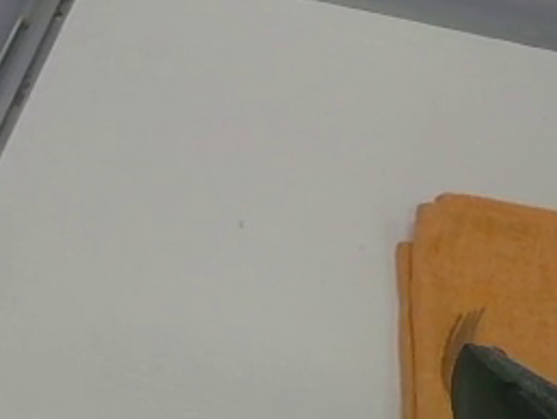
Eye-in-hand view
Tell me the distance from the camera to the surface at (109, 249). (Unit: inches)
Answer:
23.9
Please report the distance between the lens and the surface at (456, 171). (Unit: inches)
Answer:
26.3
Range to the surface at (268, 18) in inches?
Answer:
29.2
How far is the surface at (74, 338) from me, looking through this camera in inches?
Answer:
22.4
